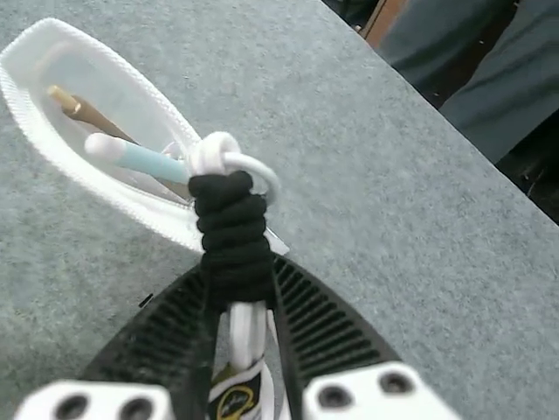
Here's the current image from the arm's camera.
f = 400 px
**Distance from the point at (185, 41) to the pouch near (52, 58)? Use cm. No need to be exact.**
34 centimeters

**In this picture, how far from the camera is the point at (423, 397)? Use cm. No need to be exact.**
7 centimeters

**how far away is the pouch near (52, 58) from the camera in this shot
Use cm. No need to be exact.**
13 centimeters

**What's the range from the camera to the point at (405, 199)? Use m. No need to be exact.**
0.40 meters

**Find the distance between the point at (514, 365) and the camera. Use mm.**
342 millimeters

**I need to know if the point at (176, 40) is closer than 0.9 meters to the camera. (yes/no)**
Yes

